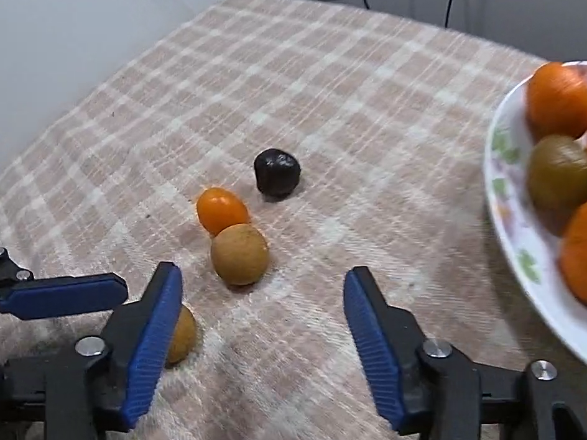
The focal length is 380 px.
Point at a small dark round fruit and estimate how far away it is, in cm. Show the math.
Position in the image: (278, 169)
Opposite edges: (277, 149), (277, 198)
Size in pixels = 198 − 149 = 49 px
Real size ≈ 2.5 cm
Distance from the camera = focal length × real size / size in pixels = 380 × 2.5 / 49 = 19.4 cm
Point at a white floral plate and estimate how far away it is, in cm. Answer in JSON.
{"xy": [572, 320], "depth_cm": 9.2}
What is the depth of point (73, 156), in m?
0.293
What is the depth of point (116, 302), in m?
0.157
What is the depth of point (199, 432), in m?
0.131
